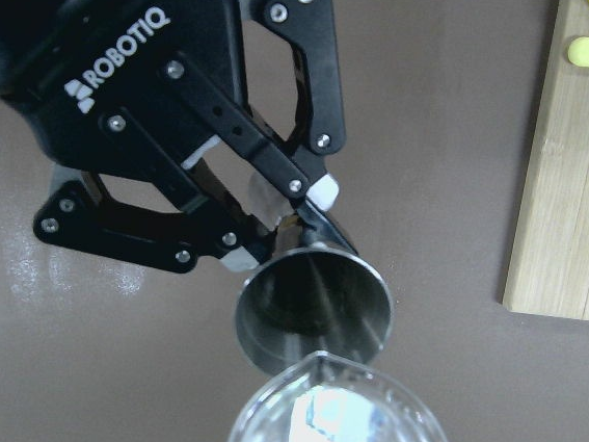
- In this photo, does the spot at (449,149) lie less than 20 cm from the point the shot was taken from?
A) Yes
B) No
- B
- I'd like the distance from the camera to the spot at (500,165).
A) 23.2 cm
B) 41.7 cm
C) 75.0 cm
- B
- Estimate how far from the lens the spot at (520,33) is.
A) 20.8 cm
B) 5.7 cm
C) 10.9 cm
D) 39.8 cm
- D
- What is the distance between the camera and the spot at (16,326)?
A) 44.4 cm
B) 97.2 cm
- A
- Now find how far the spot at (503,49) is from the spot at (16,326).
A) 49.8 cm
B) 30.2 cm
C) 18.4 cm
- A
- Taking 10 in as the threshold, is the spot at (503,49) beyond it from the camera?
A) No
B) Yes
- B
